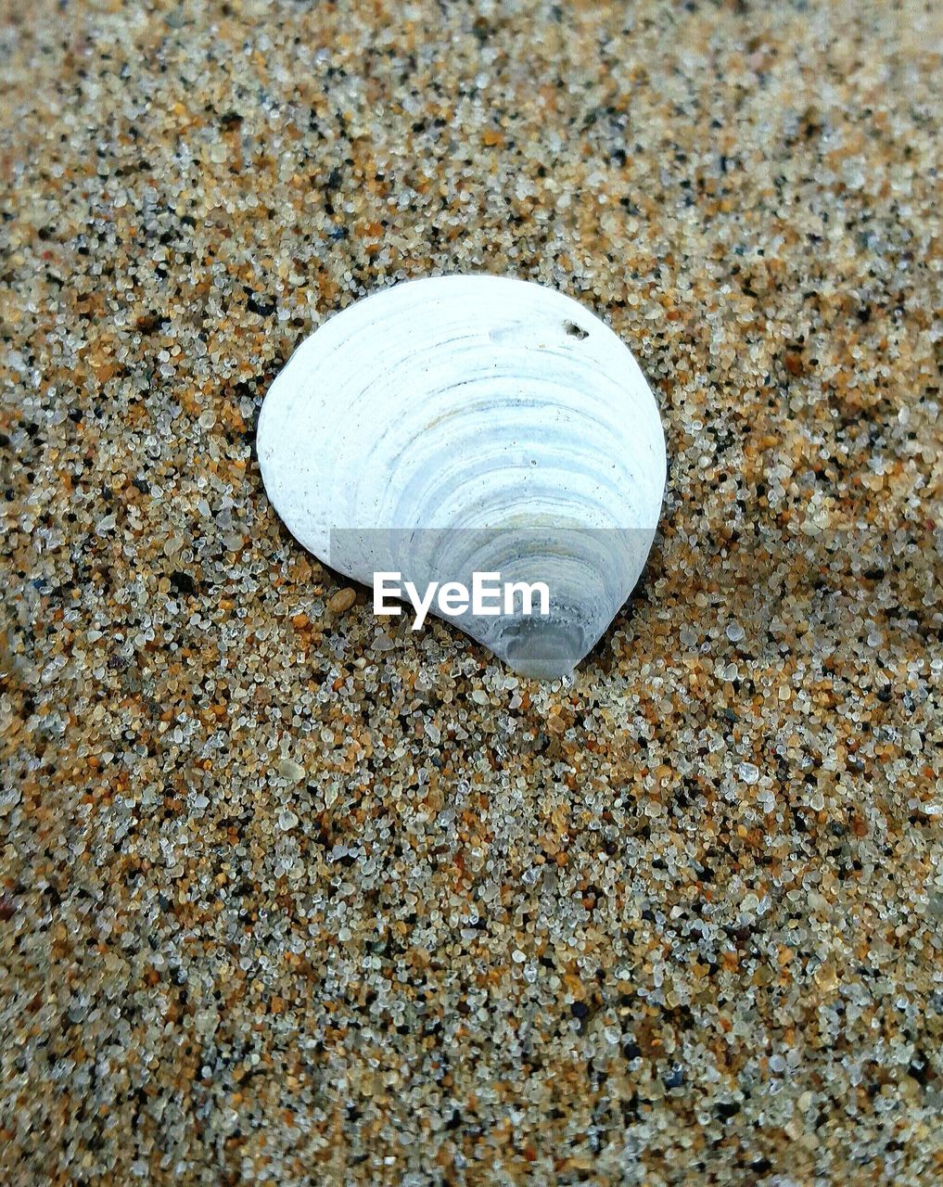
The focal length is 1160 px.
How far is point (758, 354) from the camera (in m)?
0.066
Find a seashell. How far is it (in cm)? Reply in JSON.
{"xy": [475, 453], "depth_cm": 6.0}
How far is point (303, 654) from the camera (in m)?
0.062
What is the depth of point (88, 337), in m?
0.065
